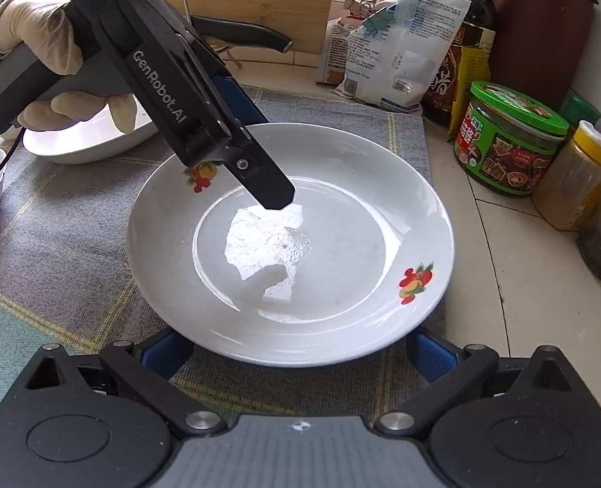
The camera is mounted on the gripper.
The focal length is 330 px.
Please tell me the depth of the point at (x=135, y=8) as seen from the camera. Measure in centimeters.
Its depth is about 8.8 cm.
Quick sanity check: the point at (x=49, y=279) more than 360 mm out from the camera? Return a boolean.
False
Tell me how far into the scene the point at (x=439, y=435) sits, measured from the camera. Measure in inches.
The depth is 1.9 in.
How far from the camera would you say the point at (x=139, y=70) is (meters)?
Its depth is about 0.096 m.
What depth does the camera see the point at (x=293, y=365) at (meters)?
Looks like 0.111 m.
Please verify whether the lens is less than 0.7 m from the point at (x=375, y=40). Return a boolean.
True
